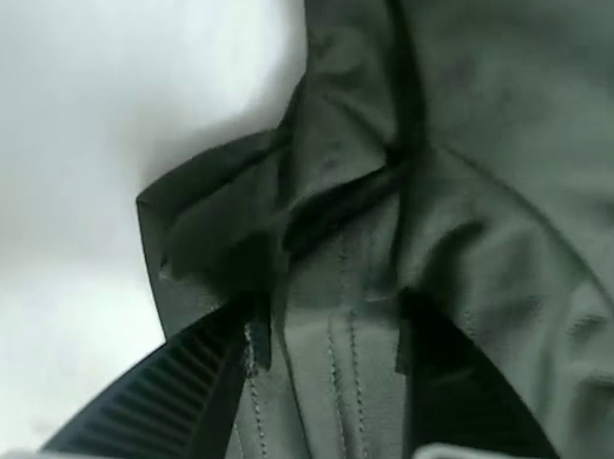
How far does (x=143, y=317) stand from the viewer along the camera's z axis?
0.449 feet

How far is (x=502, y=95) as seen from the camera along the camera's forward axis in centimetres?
11.1

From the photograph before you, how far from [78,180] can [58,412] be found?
7.2 cm

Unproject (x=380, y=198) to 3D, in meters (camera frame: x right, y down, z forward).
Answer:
(0.016, -0.007, 0.120)

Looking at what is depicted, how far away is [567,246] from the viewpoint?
0.123m

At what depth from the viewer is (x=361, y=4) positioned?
0.104m

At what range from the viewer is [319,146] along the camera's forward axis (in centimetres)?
11.1

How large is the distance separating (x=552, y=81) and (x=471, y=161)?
0.84 inches

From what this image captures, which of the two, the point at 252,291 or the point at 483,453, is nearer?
the point at 483,453

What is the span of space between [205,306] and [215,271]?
0.033 feet

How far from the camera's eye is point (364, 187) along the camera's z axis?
119 mm

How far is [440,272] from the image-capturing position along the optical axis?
12.4cm

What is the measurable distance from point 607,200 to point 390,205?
0.046 m

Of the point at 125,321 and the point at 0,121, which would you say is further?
the point at 125,321

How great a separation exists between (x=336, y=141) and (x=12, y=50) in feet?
0.227

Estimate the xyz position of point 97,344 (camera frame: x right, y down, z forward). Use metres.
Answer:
(-0.056, 0.031, 0.140)

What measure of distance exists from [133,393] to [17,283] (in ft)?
0.192

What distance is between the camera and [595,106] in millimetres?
112

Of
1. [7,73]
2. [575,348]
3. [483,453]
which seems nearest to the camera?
[483,453]

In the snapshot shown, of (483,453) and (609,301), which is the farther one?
(609,301)

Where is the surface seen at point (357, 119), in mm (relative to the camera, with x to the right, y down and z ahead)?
(10, -23, 110)

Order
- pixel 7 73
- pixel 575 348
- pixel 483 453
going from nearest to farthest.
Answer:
pixel 483 453 → pixel 7 73 → pixel 575 348

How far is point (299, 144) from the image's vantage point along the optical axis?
0.368 ft
